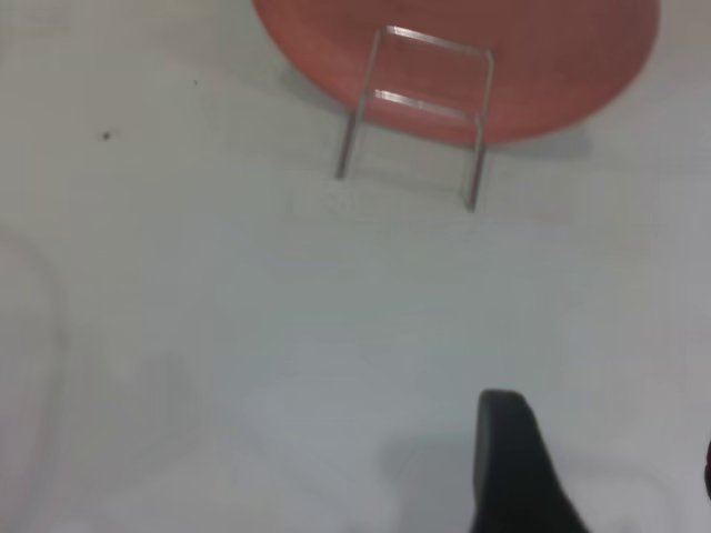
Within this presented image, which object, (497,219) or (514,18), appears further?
(497,219)

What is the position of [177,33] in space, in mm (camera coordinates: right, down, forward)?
(-115, -159, 454)

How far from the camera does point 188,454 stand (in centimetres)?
38.2

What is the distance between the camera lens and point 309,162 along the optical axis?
1.409 ft

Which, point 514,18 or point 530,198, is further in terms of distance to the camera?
point 530,198

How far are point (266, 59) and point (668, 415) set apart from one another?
331mm

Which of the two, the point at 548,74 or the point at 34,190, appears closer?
the point at 548,74

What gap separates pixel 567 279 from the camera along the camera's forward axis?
409 mm

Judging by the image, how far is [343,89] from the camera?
1.367 feet

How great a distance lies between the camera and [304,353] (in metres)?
0.397

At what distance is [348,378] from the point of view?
1.291ft

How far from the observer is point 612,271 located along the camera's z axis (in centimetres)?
41.1

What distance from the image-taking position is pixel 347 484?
378 mm

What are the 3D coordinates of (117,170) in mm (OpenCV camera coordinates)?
(-146, -64, 428)

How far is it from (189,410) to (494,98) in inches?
10.11

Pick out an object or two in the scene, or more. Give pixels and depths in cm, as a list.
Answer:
- plate rack (422,102): 42.2 cm

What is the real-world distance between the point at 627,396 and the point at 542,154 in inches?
6.14

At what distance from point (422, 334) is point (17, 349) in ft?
0.778
